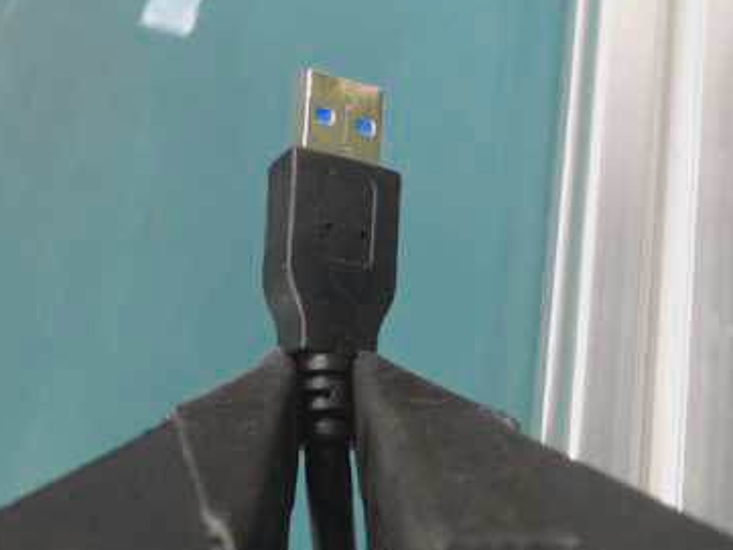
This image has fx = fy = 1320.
Input: I need to know if the spot at <451, 256> is closer than 40cm to the camera. (Y/N)
Output: Y
Input: What distance separates the spot at <559, 128> from the camera? Use a full sentence.
Output: Relative to the camera, the spot at <559, 128> sits at a depth of 26.4cm.
Input: What is the distance between the spot at <451, 256> and the spot at <636, 1>, measured point to point? Use a full sentence.
Output: The actual distance between the spot at <451, 256> and the spot at <636, 1> is close to 6.0cm.
Input: Is the spot at <636, 1> in excess of 60cm from the lens? (Y/N)
Output: N
Input: What is the Euclidean distance between the spot at <415, 439> and the spot at <411, 341>? Use a full sentence.
Output: Measured in 3D, the distance from the spot at <415, 439> to the spot at <411, 341> is 13.4cm.
